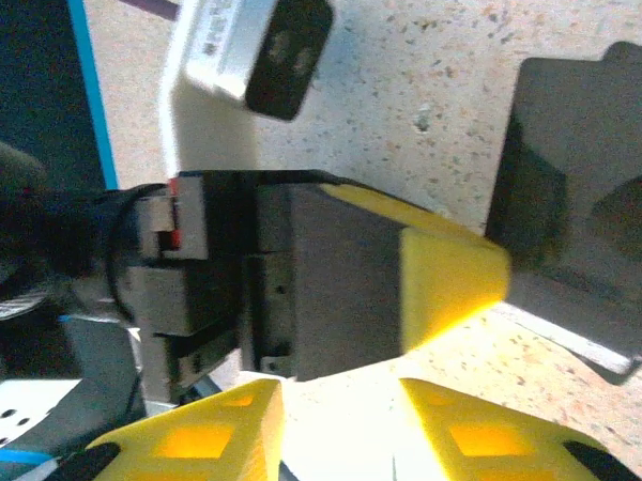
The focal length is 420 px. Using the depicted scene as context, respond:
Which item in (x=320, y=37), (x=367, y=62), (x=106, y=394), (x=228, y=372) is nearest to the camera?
(x=320, y=37)

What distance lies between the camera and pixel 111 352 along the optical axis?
714 millimetres

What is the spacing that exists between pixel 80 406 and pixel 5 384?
0.654m

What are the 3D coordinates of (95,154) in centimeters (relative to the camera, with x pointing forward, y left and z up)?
(63.0, 33.6, 12.9)

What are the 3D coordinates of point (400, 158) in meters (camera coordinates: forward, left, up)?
(0.170, -0.032, 0.033)

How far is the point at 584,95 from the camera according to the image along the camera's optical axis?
114 millimetres

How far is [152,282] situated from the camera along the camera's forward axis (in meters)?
0.113

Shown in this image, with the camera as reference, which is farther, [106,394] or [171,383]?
[106,394]

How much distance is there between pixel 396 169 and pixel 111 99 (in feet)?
1.340

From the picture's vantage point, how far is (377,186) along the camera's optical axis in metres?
0.184

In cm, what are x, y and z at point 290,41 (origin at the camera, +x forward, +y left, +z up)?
(13.5, 1.0, 6.4)

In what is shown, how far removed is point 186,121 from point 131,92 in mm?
323

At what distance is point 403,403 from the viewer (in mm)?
80

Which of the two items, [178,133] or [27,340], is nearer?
[178,133]

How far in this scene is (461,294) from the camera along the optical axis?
0.117m

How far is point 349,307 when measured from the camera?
0.117m

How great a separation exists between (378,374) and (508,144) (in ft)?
0.439

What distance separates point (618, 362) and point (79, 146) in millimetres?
684

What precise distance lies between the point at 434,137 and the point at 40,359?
7.25 inches

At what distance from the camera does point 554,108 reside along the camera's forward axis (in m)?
0.121

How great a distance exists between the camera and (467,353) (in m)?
0.168

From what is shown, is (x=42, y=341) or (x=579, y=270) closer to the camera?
(x=579, y=270)

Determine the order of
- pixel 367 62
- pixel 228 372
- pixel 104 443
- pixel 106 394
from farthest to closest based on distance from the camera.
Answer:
pixel 106 394, pixel 228 372, pixel 367 62, pixel 104 443
